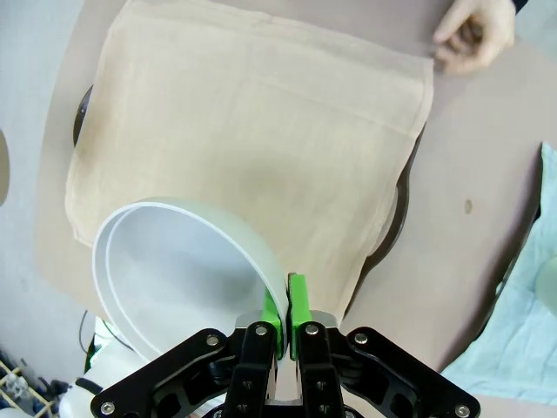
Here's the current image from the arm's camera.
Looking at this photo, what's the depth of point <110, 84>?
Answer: Its depth is about 356 millimetres.
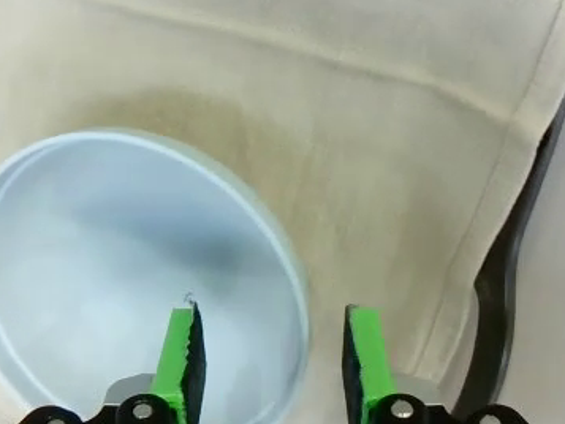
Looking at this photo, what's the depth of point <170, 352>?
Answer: Its depth is about 130 millimetres.
